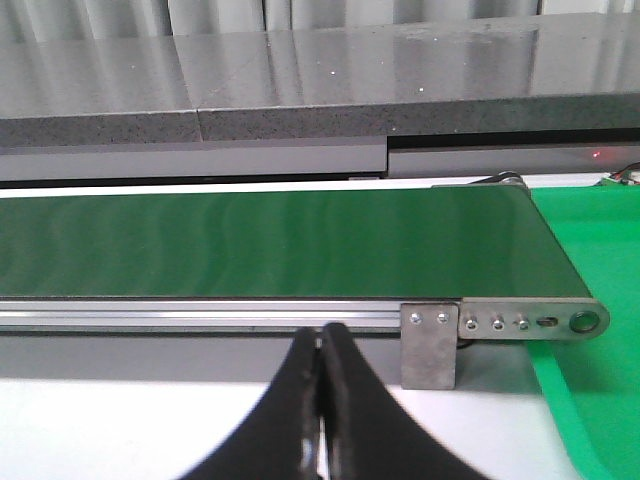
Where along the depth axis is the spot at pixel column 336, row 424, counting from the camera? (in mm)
Around 78 millimeters.
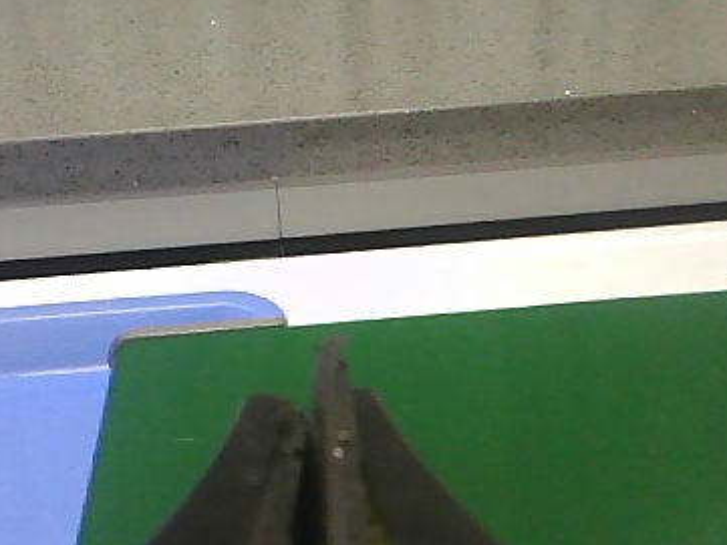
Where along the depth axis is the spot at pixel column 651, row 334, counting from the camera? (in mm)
Around 430 millimeters.
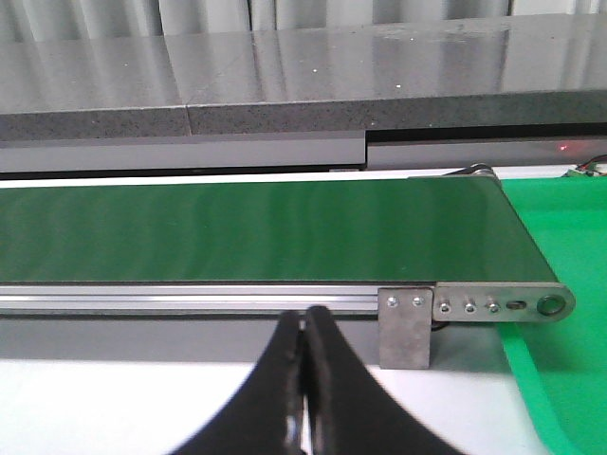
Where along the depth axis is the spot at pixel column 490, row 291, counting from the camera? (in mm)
Around 283 millimeters.
